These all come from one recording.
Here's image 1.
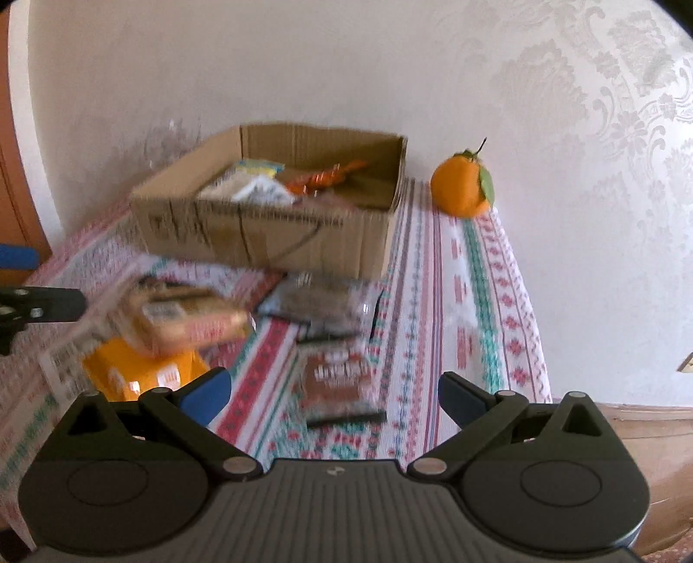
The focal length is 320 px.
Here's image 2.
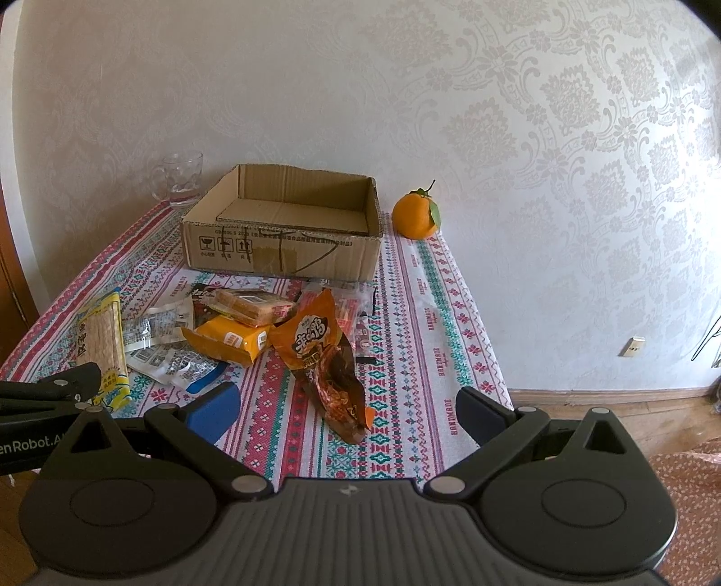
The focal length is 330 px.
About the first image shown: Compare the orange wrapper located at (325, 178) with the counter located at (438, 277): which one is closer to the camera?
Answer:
the counter
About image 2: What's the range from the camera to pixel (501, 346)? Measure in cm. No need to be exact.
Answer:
85 centimetres
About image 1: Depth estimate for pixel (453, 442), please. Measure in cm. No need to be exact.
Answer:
6 centimetres
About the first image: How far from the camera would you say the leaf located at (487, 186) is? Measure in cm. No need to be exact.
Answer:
35 centimetres
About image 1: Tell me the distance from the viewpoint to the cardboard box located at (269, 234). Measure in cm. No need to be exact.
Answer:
25 centimetres
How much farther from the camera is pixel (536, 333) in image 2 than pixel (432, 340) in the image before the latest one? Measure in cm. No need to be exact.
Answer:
59 centimetres
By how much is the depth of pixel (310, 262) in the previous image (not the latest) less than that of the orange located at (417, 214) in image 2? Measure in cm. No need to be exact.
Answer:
28 centimetres
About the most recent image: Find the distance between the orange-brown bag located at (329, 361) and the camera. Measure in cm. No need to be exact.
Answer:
28 centimetres
